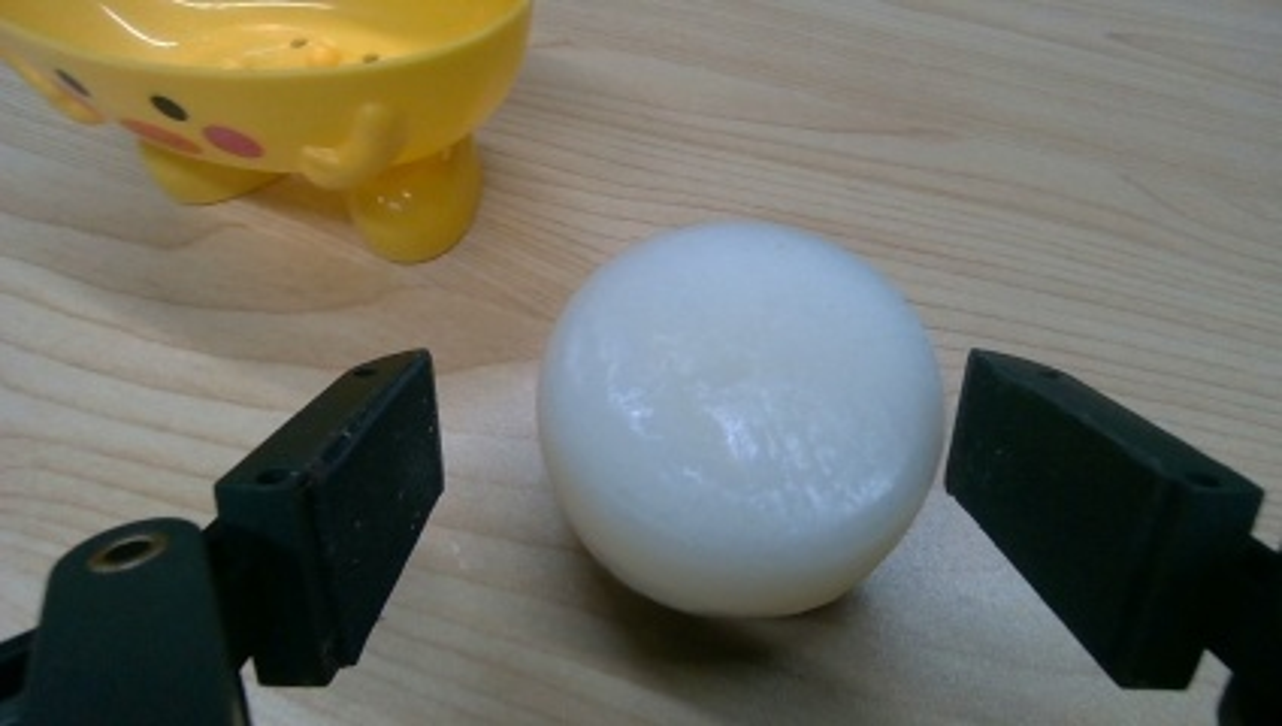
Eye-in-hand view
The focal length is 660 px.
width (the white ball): 6.0 cm
